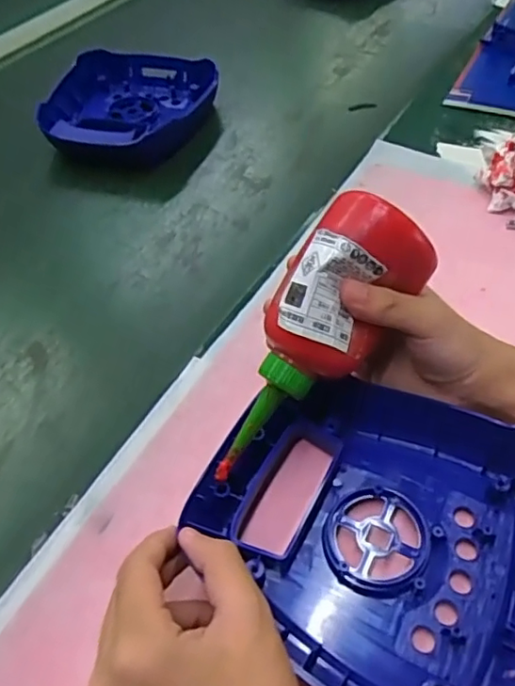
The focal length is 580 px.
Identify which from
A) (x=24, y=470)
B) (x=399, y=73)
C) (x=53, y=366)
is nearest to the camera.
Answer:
(x=24, y=470)

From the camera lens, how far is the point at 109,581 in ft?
1.043

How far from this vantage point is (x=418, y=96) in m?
0.643

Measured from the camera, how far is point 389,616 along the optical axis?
29.4 centimetres

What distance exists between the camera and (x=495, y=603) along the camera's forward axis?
293 mm

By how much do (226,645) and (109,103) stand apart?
1.961 feet

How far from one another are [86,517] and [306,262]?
19.5 cm

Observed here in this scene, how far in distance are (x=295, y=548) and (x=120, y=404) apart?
162 mm

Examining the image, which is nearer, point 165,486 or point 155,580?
point 155,580

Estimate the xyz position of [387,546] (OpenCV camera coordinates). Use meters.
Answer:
(0.071, 0.110, 0.314)

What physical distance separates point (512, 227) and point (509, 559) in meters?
0.294

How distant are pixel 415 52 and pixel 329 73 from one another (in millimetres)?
111

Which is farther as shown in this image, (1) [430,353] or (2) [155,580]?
(1) [430,353]

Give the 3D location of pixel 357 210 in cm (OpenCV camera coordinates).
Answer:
(5.2, -6.9, 29.8)

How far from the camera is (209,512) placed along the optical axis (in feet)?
1.035

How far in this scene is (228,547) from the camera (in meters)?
0.274

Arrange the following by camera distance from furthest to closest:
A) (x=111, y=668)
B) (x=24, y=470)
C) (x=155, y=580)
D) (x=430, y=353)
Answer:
(x=24, y=470) > (x=430, y=353) > (x=155, y=580) > (x=111, y=668)

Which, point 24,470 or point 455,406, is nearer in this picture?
point 455,406

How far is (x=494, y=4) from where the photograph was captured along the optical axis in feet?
2.599

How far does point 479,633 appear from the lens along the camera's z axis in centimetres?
28.5

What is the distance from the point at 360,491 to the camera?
33.6 centimetres

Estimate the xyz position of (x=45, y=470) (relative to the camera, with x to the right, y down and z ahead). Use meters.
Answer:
(-0.135, 0.082, 0.375)

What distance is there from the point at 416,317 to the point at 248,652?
18.1 centimetres
